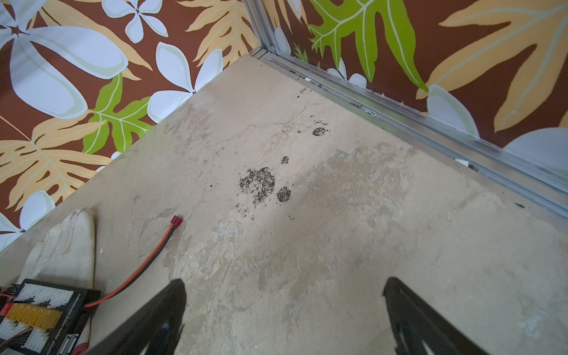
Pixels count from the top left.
Camera distance of the spot at (305, 153) (millimetres)? Answer: Approx. 263 millimetres.
Could you check which is nearer to the camera, the spot at (503, 111) or the spot at (103, 275)? Answer: The spot at (503, 111).
i need the depth for the spot at (304, 310)
I need it in millimetres. Answer: Approx. 176 millimetres.
Work out how far the spot at (334, 192) is from the camera's viewpoint. I need it in millimetres. Answer: Approx. 222 millimetres.
